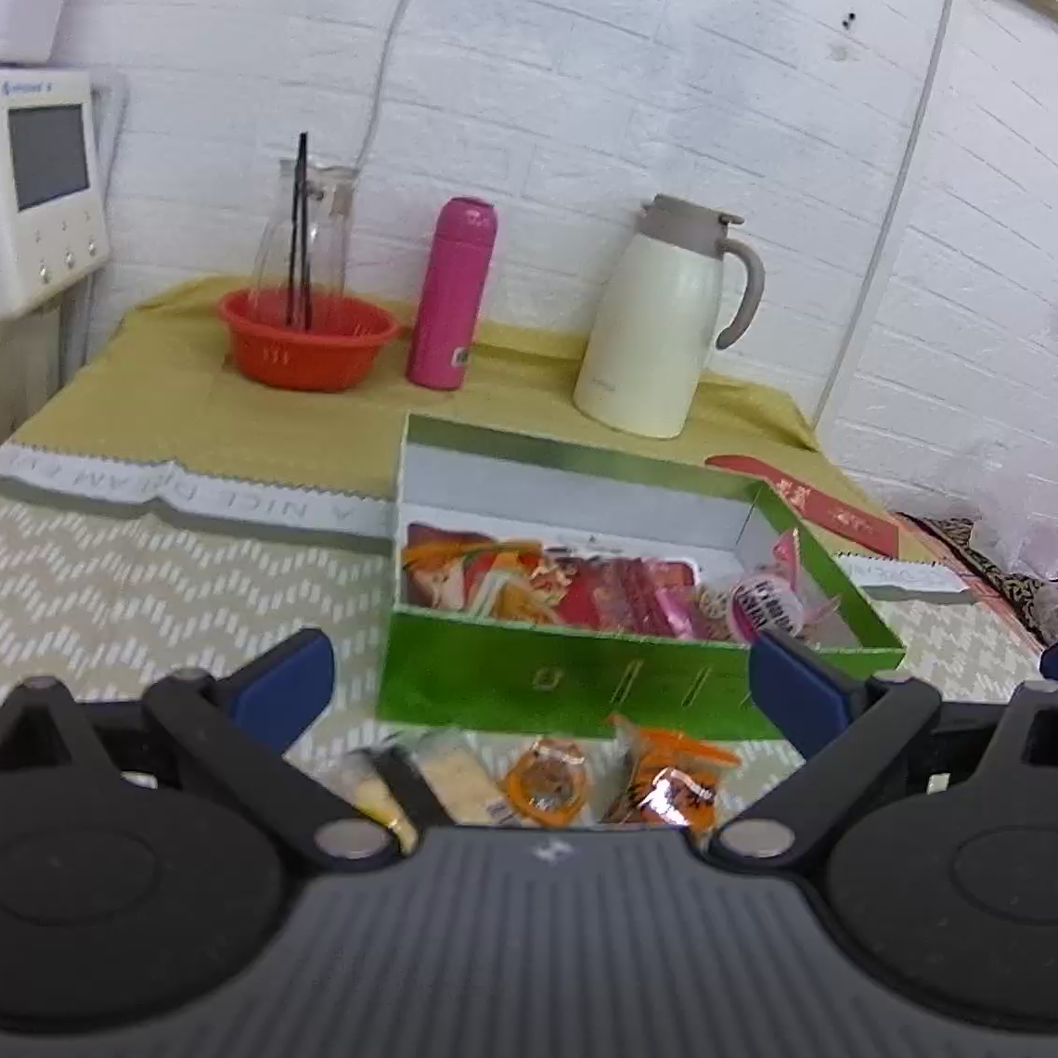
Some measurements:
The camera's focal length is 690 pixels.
Prompt: Rejecting the object shown lower in the frame, which of the red packet at pixel (822, 507) or the pink flask would be chosen?
Options: the pink flask | the red packet
Response: the pink flask

Prompt: To set a cup at the far right of the pair in the image, next to which object should it go, the red packet at pixel (822, 507) or the pink flask?
Options: the red packet | the pink flask
Response: the red packet

Prompt: If the column index for the pink flask were accidentally copied from the red packet at pixel (822, 507), would it be too small or too large, with columns numbered left to right?
Options: too small | too large
Response: too large

